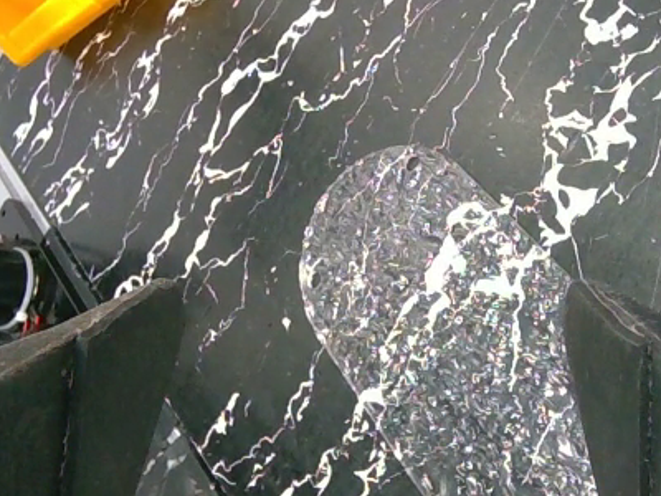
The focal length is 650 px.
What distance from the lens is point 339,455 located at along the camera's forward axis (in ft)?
1.10

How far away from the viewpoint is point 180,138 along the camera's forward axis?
1.551ft

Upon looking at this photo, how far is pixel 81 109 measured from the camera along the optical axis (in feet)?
1.87

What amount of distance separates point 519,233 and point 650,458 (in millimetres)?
203

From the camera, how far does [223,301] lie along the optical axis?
411 mm

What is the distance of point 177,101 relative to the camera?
1.590 ft

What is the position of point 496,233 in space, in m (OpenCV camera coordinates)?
(0.078, -0.007, 0.300)

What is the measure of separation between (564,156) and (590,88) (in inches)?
1.33

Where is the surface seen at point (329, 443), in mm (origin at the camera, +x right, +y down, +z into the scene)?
(0, 100, 339)

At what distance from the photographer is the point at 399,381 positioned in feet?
1.05

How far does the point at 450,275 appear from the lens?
0.31 meters

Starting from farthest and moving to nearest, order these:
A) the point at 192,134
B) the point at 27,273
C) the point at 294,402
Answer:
the point at 27,273 > the point at 192,134 > the point at 294,402

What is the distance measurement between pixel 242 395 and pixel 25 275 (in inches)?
9.39

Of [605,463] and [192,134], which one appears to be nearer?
[605,463]

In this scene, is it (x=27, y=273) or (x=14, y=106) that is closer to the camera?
(x=27, y=273)

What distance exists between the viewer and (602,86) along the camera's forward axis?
0.28 m

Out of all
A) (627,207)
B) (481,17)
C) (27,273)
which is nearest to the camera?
(627,207)

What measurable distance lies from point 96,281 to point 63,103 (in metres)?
0.19

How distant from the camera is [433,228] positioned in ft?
1.06

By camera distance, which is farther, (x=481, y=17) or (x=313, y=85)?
(x=313, y=85)

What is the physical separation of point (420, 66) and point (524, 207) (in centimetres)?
10.5

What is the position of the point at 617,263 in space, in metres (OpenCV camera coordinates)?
(0.121, 0.007, 0.262)

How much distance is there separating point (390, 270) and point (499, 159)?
3.12 inches
